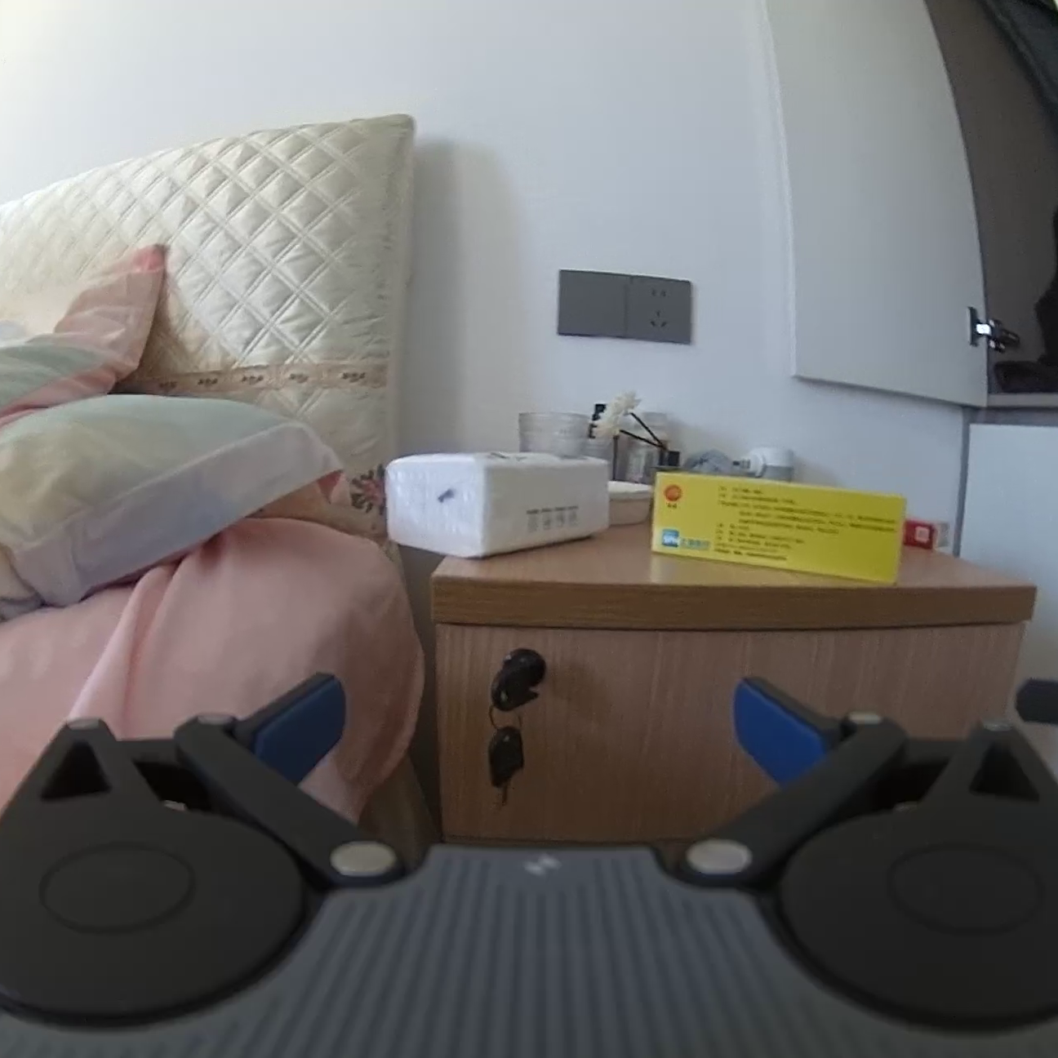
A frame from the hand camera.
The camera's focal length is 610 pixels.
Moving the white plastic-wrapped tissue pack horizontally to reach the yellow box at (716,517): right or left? right
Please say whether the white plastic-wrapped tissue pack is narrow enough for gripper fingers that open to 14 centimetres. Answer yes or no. yes
